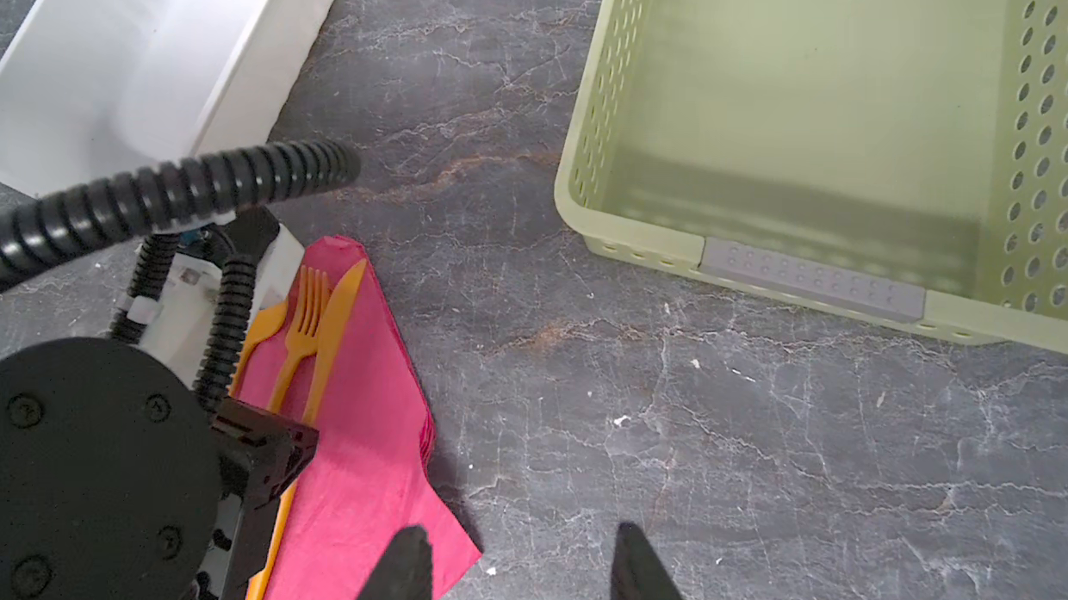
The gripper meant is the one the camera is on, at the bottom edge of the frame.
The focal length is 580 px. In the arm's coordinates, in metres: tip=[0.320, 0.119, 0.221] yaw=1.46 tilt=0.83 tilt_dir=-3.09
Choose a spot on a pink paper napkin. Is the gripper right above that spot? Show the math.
Pink paper napkin: at (364, 494)
Going straight down, the gripper lands at: (586, 496)
Gap right in the picture ≈ -0.117 m
Gap up in the picture ≈ 0.001 m
Picture right, in the arm's axes = (cos(yaw), sin(yaw)) = (cos(1.46), sin(1.46)) = (0.111, 0.994)
Picture up, in the arm's axes = (-sin(yaw), cos(yaw)) = (-0.994, 0.111)
Move = gap right * picture right + gap up * picture up = -0.117 * (0.111, 0.994) + 0.001 * (-0.994, 0.111) = (-0.014, -0.116) m
Goal = tip + move = (0.320, 0.119) + (-0.014, -0.116) = (0.306, 0.003) m
Distance to move = sqrt((-0.014)^2 + (-0.116)^2) = 0.117 m
Lined up (within 0.02 m)? 0.117 >= 0.02, so no
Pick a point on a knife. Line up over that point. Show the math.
Knife: at (341, 300)
Going straight down, the gripper lands at: (586, 496)
Gap right in the picture ≈ -0.138 m
Gap up in the picture ≈ 0.099 m
Picture right, in the arm's axes = (cos(yaw), sin(yaw)) = (cos(1.46), sin(1.46)) = (0.111, 0.994)
Picture up, in the arm's axes = (-sin(yaw), cos(yaw)) = (-0.994, 0.111)
Move = gap right * picture right + gap up * picture up = -0.138 * (0.111, 0.994) + 0.099 * (-0.994, 0.111) = (-0.114, -0.126) m
Goal = tip + move = (0.320, 0.119) + (-0.114, -0.126) = (0.206, -0.007) m
Distance to move = sqrt((-0.114)^2 + (-0.126)^2) = 0.170 m
Lined up already (within 0.02 m)? 0.170 >= 0.02, so no
